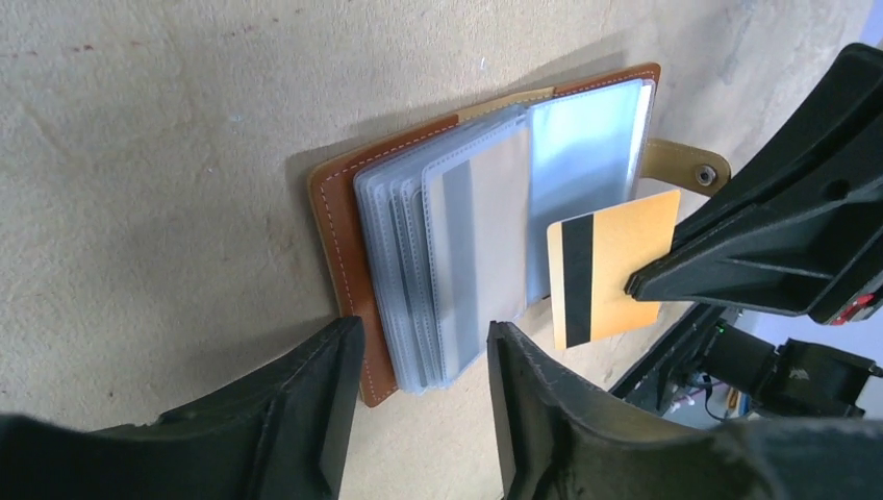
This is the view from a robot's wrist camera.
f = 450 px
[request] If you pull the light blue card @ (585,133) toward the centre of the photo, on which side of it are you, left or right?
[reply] left
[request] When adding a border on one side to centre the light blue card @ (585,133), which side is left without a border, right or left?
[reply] left
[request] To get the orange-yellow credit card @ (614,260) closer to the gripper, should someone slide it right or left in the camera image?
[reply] left
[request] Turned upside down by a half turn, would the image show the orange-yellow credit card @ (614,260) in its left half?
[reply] yes
